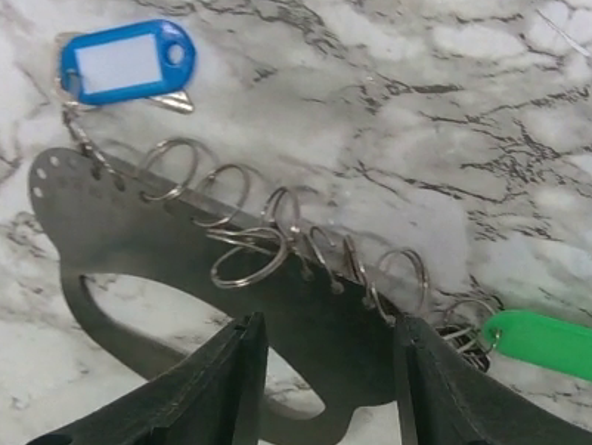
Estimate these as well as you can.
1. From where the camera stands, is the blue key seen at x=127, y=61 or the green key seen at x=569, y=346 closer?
That's the green key.
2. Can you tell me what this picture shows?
A flat grey metal holder with a row of metal rings lies on a marbled surface, with a blue tag and a green tag at its two ends.
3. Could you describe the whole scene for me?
A flat grey metal plate with a large cut-out handle rests on a white and grey marbled surface. Metal rings run along its upper edge, with a blue tag near one end and a green tag near the other. Two dark gripper fingers reach in from the bottom of the view.
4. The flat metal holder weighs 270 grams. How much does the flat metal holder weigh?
The flat metal holder weighs 270 grams.
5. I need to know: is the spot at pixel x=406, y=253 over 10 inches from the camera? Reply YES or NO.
NO.
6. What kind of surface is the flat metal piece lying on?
A marble-patterned surface
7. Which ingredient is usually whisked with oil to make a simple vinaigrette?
Vinegar
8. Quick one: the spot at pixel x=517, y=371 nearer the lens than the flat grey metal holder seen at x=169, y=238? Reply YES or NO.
YES.
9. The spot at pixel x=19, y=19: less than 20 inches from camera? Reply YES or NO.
YES.
